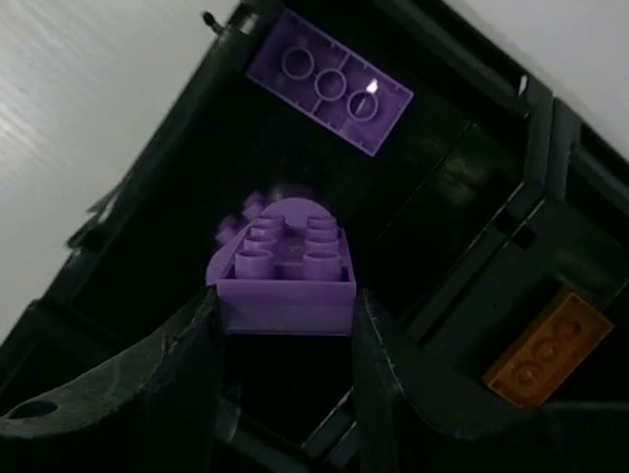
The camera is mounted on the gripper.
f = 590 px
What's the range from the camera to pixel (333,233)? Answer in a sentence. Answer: The z-distance from the camera to pixel (333,233) is 0.177 meters.
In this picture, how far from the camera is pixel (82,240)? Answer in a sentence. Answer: The distance between the lens and pixel (82,240) is 0.195 meters.
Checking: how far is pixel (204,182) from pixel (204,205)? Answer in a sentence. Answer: The straight-line distance between pixel (204,182) and pixel (204,205) is 0.011 meters.
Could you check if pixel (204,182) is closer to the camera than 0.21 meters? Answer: No.
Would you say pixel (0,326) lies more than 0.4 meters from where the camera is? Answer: No.
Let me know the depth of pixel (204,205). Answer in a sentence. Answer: The picture puts pixel (204,205) at a depth of 0.271 meters.
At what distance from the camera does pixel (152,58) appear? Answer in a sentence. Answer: From where the picture was taken, pixel (152,58) is about 0.254 meters away.
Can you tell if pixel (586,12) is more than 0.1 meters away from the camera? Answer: Yes.
